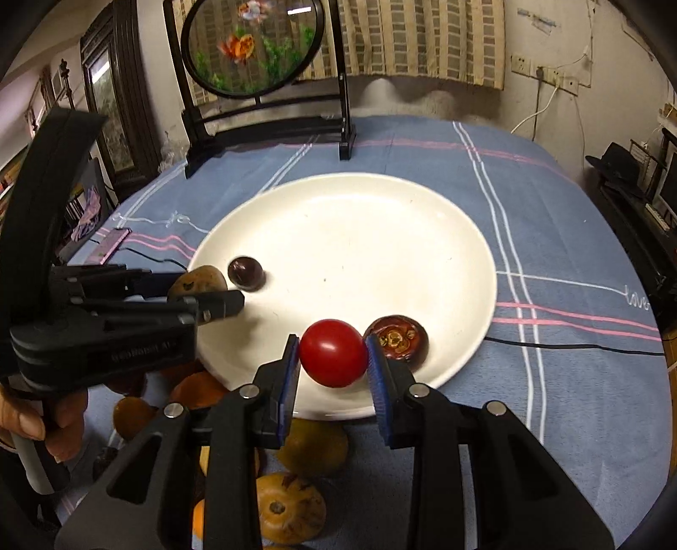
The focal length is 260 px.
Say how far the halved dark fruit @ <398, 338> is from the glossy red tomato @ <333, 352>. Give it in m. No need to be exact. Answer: 0.06
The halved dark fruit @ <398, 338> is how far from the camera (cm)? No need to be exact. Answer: 15
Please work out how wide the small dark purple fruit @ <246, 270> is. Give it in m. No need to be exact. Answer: 0.03
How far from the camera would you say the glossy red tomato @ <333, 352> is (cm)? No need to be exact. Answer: 10
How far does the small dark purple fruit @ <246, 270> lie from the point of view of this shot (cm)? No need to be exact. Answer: 20
